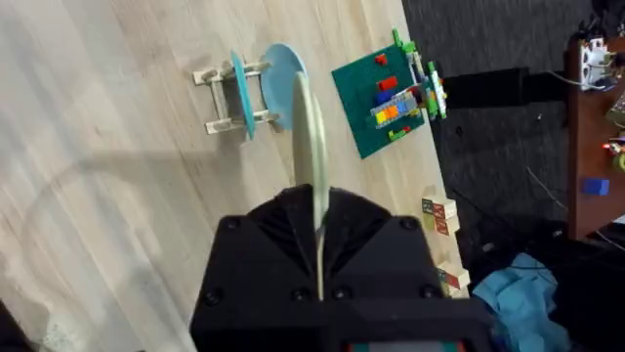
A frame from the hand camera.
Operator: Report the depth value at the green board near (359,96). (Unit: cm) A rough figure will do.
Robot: 61 cm
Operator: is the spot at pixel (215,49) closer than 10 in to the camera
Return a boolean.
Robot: false
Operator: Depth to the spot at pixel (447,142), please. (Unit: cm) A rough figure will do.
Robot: 197 cm
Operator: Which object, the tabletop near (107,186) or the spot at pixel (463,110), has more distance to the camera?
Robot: the spot at pixel (463,110)
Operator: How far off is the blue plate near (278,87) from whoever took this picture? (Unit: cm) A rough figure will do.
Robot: 48 cm
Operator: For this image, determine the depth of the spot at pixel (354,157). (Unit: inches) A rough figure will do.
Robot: 25 in
